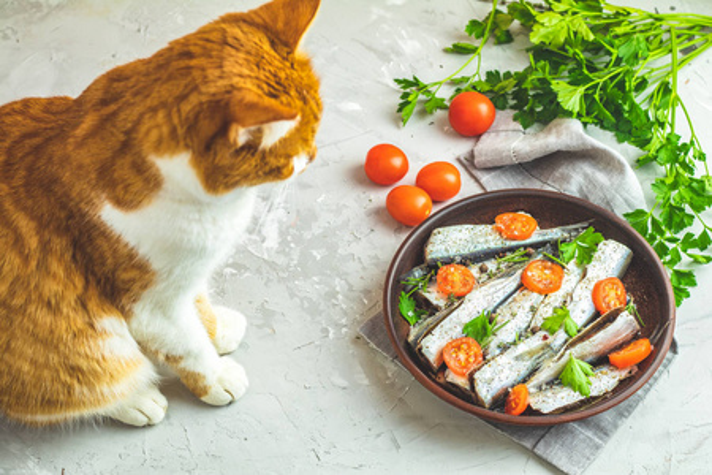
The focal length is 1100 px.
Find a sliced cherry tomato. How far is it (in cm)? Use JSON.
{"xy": [630, 353], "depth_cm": 79.8}
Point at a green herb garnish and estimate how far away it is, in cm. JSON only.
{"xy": [576, 376], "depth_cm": 78.7}
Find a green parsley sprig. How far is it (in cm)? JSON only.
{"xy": [409, 298], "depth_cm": 85.6}
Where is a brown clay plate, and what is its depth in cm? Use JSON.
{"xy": [548, 216], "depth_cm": 88.8}
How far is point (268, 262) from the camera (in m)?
0.920
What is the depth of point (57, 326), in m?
0.725
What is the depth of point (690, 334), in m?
0.874
